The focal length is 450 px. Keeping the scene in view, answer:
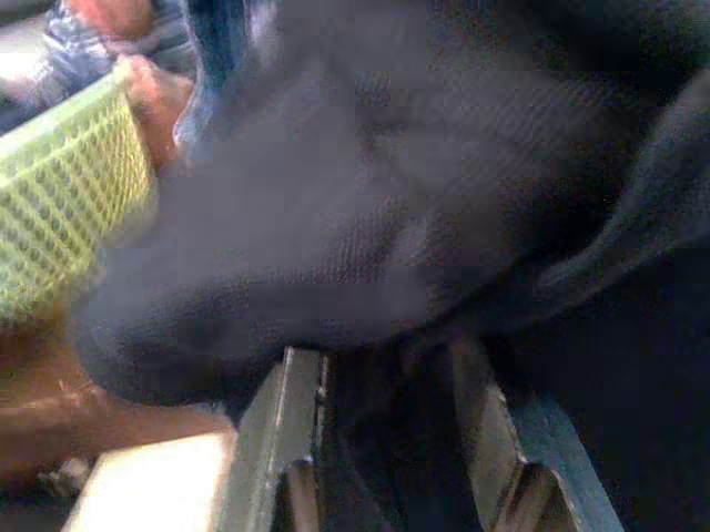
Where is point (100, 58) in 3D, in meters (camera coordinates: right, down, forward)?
(-0.457, -0.374, 0.832)

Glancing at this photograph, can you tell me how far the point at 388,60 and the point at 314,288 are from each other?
0.035 metres

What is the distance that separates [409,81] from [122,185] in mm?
340

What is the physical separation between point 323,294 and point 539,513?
1.70 inches

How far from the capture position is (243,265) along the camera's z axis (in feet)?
0.250

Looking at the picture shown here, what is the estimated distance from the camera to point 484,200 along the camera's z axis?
0.062 metres

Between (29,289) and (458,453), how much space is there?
0.313 m

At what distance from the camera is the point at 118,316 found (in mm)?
88

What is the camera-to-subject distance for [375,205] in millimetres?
66

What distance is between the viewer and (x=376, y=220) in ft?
0.222

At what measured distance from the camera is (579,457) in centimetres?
6.5

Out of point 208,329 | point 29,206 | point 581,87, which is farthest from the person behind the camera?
point 29,206

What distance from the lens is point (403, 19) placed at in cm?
6.6

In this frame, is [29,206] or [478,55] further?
[29,206]

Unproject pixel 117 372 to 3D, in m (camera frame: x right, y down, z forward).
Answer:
(-0.048, 0.022, 0.094)

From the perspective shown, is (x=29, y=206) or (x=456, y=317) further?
(x=29, y=206)

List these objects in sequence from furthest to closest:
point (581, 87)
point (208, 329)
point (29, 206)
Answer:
1. point (29, 206)
2. point (208, 329)
3. point (581, 87)

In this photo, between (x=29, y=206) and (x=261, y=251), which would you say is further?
(x=29, y=206)

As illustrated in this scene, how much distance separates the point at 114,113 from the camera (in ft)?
1.113

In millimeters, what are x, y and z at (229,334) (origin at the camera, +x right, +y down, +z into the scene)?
(-22, 12, 81)

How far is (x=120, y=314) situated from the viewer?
88mm

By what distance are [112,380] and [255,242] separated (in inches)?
1.89

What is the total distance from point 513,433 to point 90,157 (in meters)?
0.341
